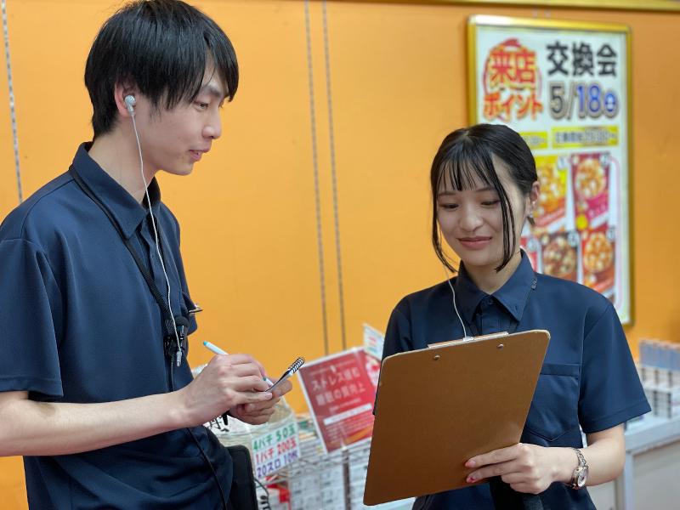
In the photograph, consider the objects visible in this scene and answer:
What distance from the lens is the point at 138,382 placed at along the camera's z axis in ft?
3.98

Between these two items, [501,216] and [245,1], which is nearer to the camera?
[501,216]

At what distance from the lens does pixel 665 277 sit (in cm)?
349

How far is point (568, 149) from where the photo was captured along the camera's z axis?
312 centimetres

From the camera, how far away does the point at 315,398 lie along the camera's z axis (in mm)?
2131

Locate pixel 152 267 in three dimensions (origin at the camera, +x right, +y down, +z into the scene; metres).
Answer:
(-0.32, 0.02, 1.29)

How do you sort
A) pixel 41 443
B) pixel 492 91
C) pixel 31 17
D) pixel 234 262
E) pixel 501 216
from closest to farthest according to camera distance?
pixel 41 443 < pixel 501 216 < pixel 31 17 < pixel 234 262 < pixel 492 91

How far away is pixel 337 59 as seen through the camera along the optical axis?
2.58 m

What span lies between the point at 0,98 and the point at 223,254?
0.78 metres

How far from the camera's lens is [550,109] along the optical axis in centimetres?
305

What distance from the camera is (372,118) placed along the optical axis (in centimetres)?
267

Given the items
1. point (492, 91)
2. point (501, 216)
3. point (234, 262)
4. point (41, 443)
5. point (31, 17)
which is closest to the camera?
point (41, 443)

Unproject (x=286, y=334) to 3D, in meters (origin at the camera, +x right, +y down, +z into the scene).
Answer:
(-0.18, 0.27, 2.56)

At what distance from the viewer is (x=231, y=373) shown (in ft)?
3.81

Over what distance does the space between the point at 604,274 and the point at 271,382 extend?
2.35m

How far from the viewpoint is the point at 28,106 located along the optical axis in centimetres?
207

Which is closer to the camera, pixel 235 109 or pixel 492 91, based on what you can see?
pixel 235 109

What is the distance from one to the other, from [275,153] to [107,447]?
1441 millimetres

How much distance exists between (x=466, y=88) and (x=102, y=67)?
6.23 ft

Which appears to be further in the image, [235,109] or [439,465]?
[235,109]

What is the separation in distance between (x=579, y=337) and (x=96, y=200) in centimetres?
90

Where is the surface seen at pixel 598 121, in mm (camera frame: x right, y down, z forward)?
(1094, -566, 3184)

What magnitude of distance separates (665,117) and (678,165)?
24 cm
